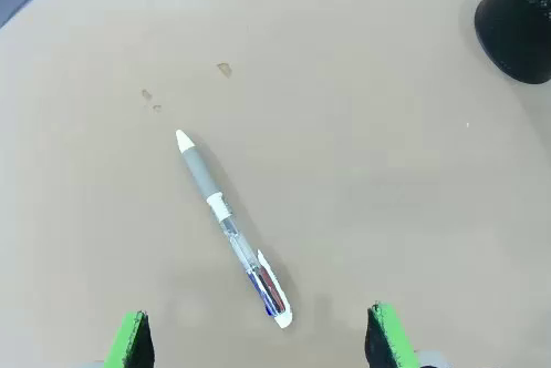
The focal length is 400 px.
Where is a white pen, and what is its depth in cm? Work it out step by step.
Position in the image: (229, 230)
Endpoints: (180, 130), (288, 324)
Apparent size = √((288 - 180)² + (324 - 130)²) = 222 px
Actual size ≈ 13.9 cm
Depth = focal length · actual size / apparent size = 400 · 13.9 / 222 = 25.0 cm
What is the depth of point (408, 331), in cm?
22.7
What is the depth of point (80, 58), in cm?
28.1
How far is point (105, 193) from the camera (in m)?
0.264
